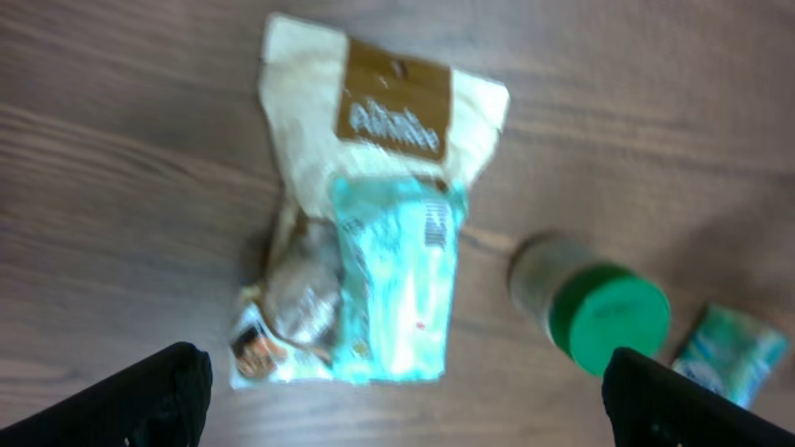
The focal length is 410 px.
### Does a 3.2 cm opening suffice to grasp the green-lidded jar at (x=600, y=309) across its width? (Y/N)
N

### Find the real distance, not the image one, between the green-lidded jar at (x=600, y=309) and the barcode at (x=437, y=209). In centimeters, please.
10.9

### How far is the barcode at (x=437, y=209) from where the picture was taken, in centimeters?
22.6

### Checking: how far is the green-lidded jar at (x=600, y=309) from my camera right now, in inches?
9.0

